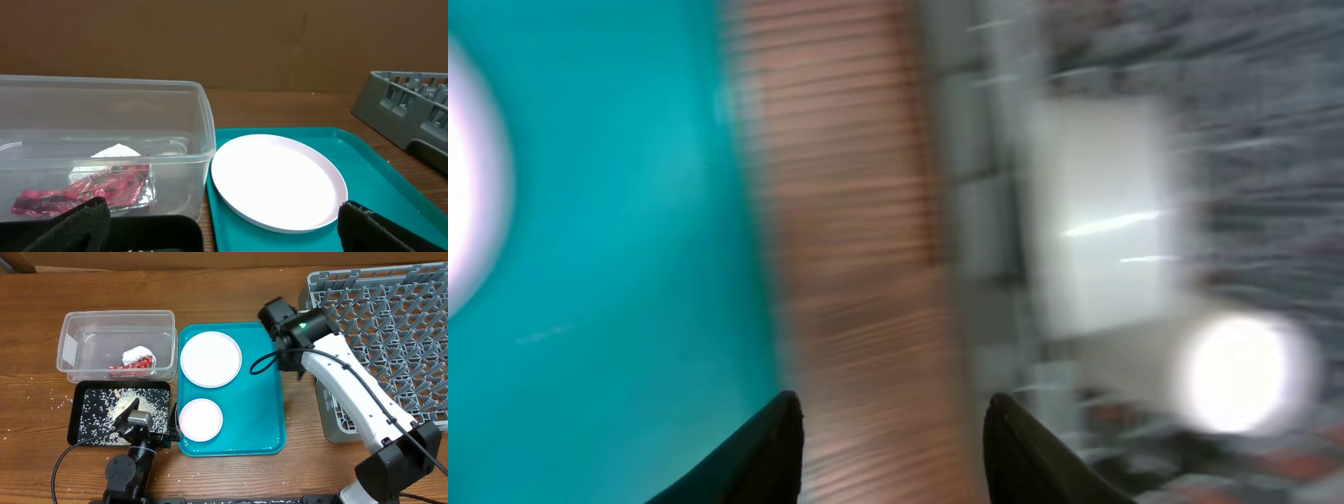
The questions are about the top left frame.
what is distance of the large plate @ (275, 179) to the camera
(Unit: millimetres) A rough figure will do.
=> Looking through the camera, the large plate @ (275, 179) is about 345 millimeters away.
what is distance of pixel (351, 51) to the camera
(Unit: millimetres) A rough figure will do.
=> Looking through the camera, pixel (351, 51) is about 628 millimeters away.
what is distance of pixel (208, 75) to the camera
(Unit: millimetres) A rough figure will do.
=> Looking through the camera, pixel (208, 75) is about 605 millimeters away.
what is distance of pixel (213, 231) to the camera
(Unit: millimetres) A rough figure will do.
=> Looking through the camera, pixel (213, 231) is about 271 millimeters away.
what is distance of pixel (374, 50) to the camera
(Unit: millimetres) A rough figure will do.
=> Looking through the camera, pixel (374, 50) is about 637 millimeters away.
